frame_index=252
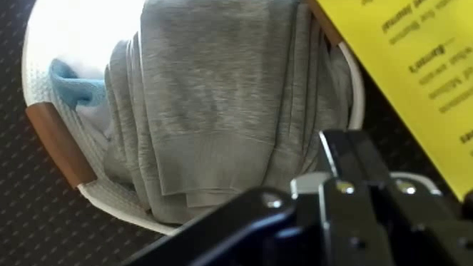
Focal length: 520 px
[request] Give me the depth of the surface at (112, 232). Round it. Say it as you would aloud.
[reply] Thirty-eight inches.
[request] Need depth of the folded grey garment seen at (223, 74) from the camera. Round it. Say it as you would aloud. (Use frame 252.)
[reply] Twenty-two inches.
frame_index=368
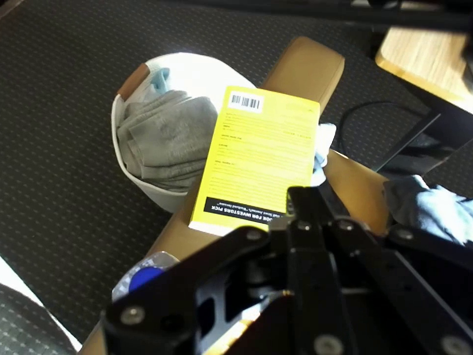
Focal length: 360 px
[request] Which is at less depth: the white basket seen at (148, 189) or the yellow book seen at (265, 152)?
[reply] The yellow book.
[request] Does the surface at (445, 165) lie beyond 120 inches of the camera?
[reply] Nope.
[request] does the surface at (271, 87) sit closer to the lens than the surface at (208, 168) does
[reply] Nope.
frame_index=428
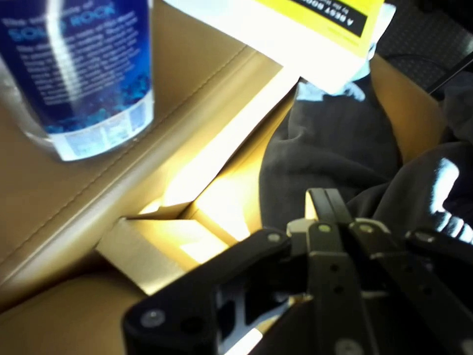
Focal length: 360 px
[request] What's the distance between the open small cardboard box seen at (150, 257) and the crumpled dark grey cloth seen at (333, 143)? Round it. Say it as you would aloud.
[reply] Thirteen inches.
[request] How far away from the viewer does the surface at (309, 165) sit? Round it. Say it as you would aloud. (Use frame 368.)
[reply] Nineteen inches.
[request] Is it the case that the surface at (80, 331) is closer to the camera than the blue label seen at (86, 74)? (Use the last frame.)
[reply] Nope.
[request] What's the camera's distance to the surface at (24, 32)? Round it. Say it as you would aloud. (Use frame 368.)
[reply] Fifty-five inches.
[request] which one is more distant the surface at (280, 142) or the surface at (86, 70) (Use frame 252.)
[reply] The surface at (86, 70).
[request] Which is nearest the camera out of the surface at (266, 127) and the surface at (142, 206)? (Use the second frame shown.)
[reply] The surface at (266, 127).
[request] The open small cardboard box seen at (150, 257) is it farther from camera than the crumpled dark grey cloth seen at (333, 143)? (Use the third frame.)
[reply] Nope.
